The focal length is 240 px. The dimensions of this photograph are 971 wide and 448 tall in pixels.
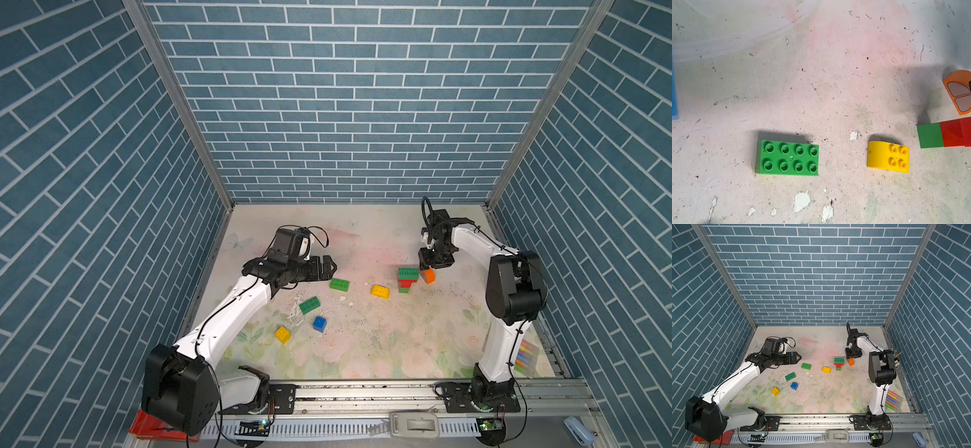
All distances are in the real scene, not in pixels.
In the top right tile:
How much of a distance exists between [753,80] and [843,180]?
0.151 metres

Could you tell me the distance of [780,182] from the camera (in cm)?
26.0

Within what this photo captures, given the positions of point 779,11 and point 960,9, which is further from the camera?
point 960,9

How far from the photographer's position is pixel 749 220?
24.0 cm

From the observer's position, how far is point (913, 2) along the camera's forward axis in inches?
15.81

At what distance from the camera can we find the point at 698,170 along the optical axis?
0.227 meters

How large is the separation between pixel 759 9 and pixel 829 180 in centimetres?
20.3

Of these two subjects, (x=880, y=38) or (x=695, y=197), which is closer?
(x=695, y=197)

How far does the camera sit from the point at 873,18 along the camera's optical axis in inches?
14.01

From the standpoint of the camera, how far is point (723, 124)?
243mm

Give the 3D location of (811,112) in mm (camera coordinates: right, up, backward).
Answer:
(-13, -1, -288)

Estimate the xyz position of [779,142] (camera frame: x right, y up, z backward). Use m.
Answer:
(-0.043, -0.029, -0.246)

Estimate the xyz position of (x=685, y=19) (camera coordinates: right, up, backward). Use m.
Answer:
(-0.136, 0.086, -0.242)

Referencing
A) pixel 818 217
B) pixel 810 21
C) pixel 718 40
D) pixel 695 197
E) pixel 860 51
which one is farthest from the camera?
pixel 860 51

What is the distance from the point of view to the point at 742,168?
24.5 cm

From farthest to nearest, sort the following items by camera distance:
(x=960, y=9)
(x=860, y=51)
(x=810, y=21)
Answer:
(x=960, y=9), (x=860, y=51), (x=810, y=21)

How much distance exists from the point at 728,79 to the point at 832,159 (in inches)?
5.69

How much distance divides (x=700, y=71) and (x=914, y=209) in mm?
313

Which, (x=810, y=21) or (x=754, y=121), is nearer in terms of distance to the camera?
(x=754, y=121)

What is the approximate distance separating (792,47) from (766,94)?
2.52 inches

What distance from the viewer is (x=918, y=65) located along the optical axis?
38.4 centimetres

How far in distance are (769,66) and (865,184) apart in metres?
0.179

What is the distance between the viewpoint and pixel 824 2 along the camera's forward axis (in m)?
0.321
